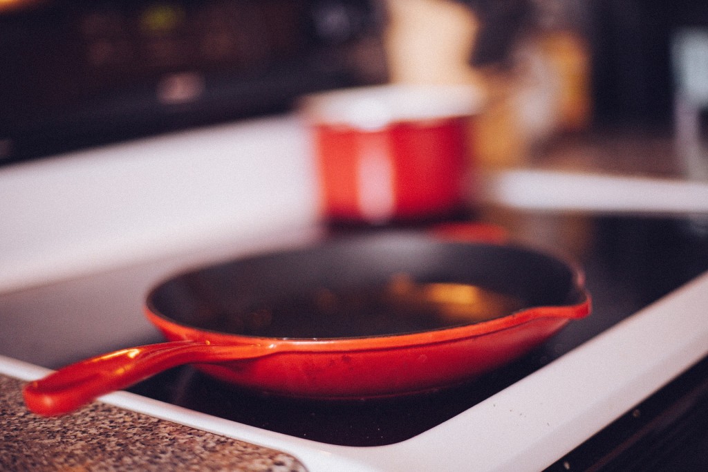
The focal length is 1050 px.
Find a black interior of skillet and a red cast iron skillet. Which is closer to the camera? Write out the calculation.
Black interior of skillet: pixel (354, 274), depth ~ 77.0 cm
Red cast iron skillet: pixel (334, 354), depth ~ 51.3 cm
Depths: 51.3 < 77.0
Closer to the camera: red cast iron skillet
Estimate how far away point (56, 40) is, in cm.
83.8
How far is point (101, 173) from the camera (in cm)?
91.7
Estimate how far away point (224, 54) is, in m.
0.984
